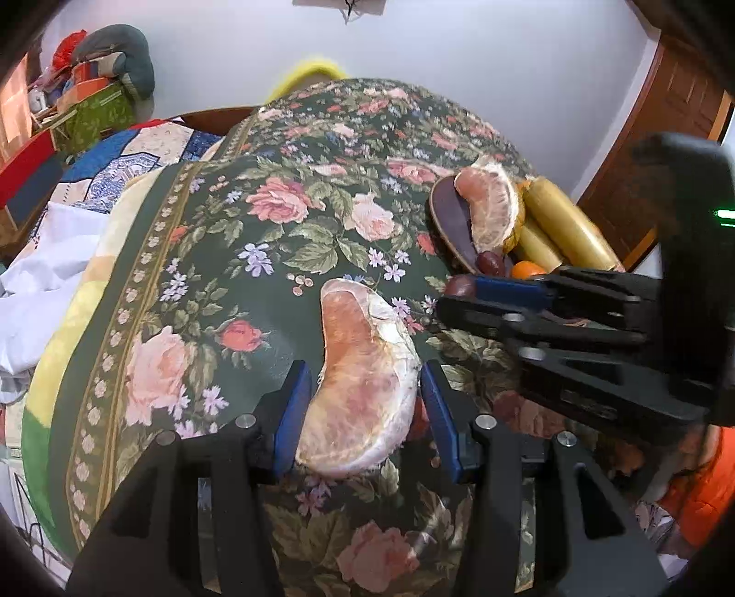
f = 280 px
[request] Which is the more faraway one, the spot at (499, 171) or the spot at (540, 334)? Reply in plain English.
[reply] Ranking the spot at (499, 171) and the spot at (540, 334) by depth, the farther comes out as the spot at (499, 171).
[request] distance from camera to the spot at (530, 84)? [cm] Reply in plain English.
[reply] The spot at (530, 84) sits 110.4 cm from the camera.
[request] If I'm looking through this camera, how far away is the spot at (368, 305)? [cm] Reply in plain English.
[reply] The photo places the spot at (368, 305) at a depth of 14.0 cm.
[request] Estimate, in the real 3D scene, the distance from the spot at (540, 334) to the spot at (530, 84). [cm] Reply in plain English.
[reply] The Euclidean distance from the spot at (540, 334) to the spot at (530, 84) measures 184.0 cm.
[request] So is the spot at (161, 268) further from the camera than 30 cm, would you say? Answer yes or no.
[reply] no
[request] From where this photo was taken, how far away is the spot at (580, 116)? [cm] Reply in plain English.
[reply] The spot at (580, 116) appears at a camera distance of 123.7 cm.
